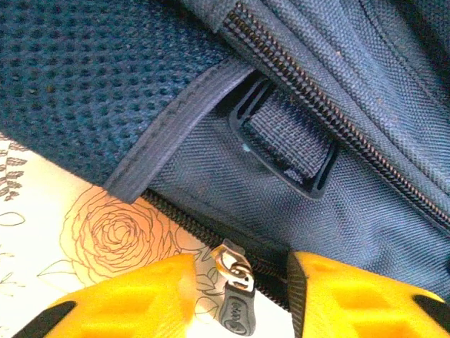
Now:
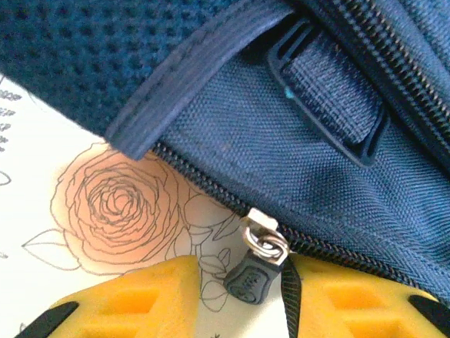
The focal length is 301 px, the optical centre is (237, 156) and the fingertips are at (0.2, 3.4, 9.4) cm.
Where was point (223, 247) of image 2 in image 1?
[211, 267]
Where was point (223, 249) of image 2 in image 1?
[211, 269]
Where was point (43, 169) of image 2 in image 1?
[52, 208]
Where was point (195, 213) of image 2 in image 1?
[185, 238]
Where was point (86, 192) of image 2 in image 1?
[90, 225]
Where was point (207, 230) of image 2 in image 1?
[196, 252]
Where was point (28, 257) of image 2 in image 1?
[43, 285]
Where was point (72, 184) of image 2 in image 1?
[77, 219]
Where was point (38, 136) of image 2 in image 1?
[47, 180]
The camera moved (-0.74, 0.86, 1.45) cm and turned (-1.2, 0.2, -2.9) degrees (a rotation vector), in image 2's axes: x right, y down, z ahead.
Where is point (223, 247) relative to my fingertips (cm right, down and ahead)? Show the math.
Same point in image 1: (211, 267)
Lens distortion: small
With the camera's turn undone = (211, 267) rotated by (1.2, -0.2, 2.9) degrees = (205, 258)
Disparity in x = 205 - 223 = -18 px
Pixels from centre = 205 - 237 = -32 px
Depth = (focal length × move right - pixels from centre × move ahead) / disparity = (301 × (-0.74) - (-32) × 1.45) / (-18) = (-222.74 - (-46.4)) / (-18) = -176.34 / (-18) = 9.8 cm
Right of the camera = (x - centre x) × depth / focal length = (223 - 237) × 9.8 / 301 = -0.5 cm
Down from the camera = (y - centre y) × depth / focal length = (247 - 156) × 9.8 / 301 = 3.0 cm
Offset = (right, down, depth) - fingertips = (-0.5, 3.0, 9.8) - (0.2, 3.4, 9.4) = (-0.7, -0.4, 0.4) cm
Would the fingertips close on that exact spot? maybe
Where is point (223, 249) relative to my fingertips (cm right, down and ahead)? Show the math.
Same point in image 1: (211, 269)
Lens distortion: small
With the camera's turn undone = (211, 269) rotated by (1.2, -0.2, 2.9) degrees = (205, 260)
Disparity in x = 205 - 223 = -18 px
Pixels from centre = 205 - 237 = -32 px
Depth = (focal length × move right - pixels from centre × move ahead) / disparity = (301 × (-0.74) - (-32) × 1.45) / (-18) = (-222.74 - (-46.4)) / (-18) = -176.34 / (-18) = 9.8 cm
Right of the camera = (x - centre x) × depth / focal length = (223 - 237) × 9.8 / 301 = -0.5 cm
Down from the camera = (y - centre y) × depth / focal length = (249 - 156) × 9.8 / 301 = 3.0 cm
Offset = (right, down, depth) - fingertips = (-0.5, 3.0, 9.8) - (0.2, 3.4, 9.4) = (-0.7, -0.4, 0.4) cm
Would the fingertips close on that exact spot? maybe
